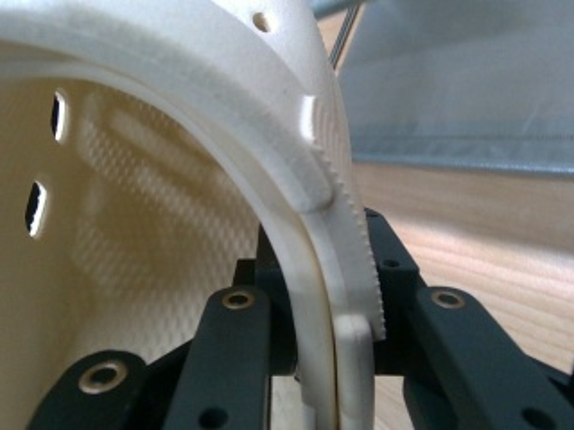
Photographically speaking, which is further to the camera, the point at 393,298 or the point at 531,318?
the point at 531,318

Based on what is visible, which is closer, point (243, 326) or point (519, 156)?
point (243, 326)

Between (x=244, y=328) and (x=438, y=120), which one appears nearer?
(x=244, y=328)

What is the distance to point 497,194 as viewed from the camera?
296mm

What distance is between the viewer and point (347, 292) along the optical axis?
0.228ft

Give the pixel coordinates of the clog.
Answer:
[174, 180]

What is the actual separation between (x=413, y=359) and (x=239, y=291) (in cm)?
3.6

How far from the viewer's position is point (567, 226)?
25.2 cm

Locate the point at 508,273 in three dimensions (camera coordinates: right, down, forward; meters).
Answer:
(0.154, 0.041, 0.271)

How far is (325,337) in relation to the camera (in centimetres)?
7.3

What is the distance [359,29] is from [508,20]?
21.0cm

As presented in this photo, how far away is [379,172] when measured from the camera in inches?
15.68

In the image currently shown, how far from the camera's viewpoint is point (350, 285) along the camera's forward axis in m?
0.069

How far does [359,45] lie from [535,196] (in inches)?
12.31

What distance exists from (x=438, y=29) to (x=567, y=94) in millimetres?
165

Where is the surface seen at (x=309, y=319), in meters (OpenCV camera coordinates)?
(0.004, 0.020, 0.073)

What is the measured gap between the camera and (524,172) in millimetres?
284

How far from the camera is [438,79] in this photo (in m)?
0.378
